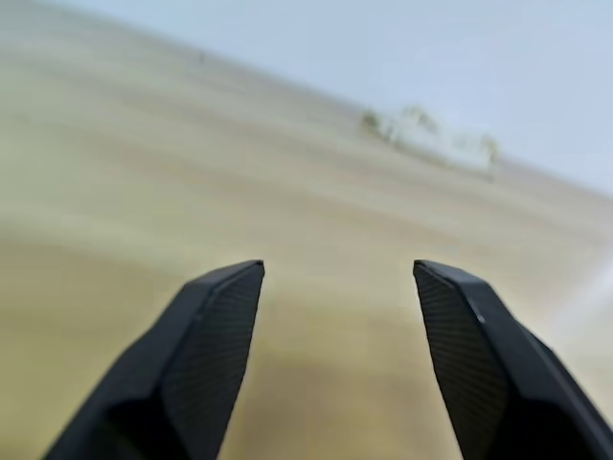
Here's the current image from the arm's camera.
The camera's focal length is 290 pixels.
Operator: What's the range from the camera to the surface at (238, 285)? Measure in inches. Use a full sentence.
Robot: Seen from the camera, the surface at (238, 285) lies at a depth of 3.1 inches.
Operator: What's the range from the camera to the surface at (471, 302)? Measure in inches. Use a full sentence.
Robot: Seen from the camera, the surface at (471, 302) lies at a depth of 2.6 inches.
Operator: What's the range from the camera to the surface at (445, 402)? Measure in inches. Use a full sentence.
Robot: Seen from the camera, the surface at (445, 402) lies at a depth of 2.9 inches.
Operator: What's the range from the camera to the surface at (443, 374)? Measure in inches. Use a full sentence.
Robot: Seen from the camera, the surface at (443, 374) lies at a depth of 3.0 inches.
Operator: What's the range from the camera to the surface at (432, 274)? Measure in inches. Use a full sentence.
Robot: Seen from the camera, the surface at (432, 274) lies at a depth of 3.3 inches.
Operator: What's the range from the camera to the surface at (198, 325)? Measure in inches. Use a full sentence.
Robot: Seen from the camera, the surface at (198, 325) lies at a depth of 2.4 inches.
